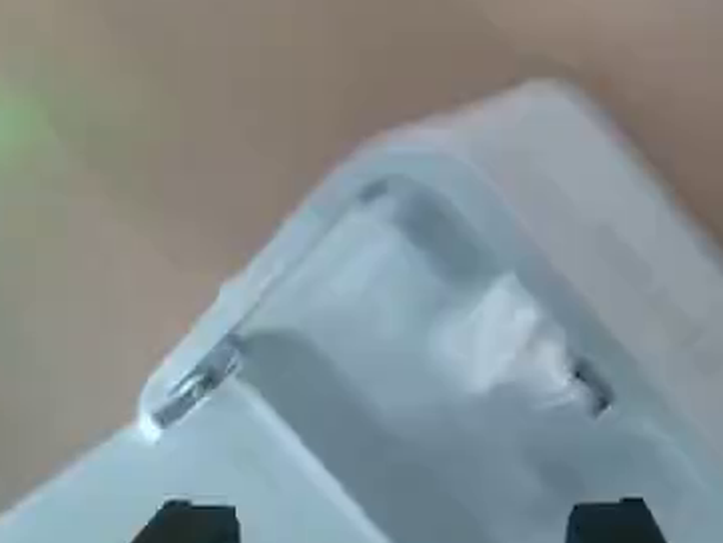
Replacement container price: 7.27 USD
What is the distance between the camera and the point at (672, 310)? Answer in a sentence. I'd estimate 0.195 m.
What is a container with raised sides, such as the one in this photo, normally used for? It is normally used for holding or storing items.
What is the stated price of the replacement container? 7.27 USD
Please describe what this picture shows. The picture is a blurry view of a pale container with a rounded corner, holding a crumpled white item with a dark end, on a brownish surface, with two dark gripper tips at the bottom edge.
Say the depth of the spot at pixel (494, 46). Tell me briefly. About 0.271 m from the camera.
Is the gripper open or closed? It is open.
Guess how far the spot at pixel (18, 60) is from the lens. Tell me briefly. Estimated at 0.398 m.
